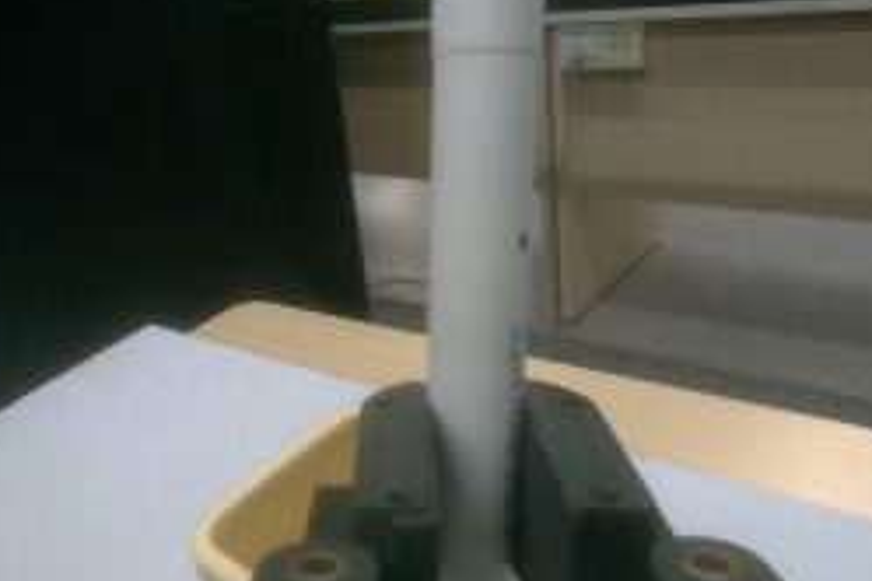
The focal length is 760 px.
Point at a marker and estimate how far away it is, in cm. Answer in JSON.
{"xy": [481, 239], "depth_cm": 8.8}
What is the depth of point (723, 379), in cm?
165.0
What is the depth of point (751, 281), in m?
2.010
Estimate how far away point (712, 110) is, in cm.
147.2
